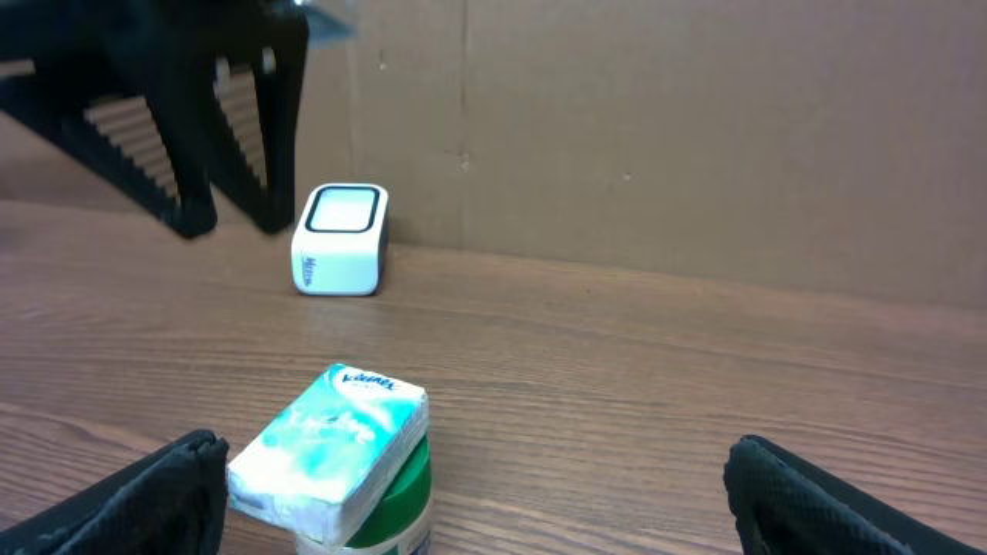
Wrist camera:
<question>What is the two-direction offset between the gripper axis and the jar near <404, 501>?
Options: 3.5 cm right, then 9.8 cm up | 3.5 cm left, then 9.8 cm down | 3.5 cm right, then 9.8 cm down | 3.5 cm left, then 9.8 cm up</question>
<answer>3.5 cm left, then 9.8 cm down</answer>
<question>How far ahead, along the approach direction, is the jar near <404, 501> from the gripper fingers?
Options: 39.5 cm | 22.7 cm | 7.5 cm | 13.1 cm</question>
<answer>7.5 cm</answer>
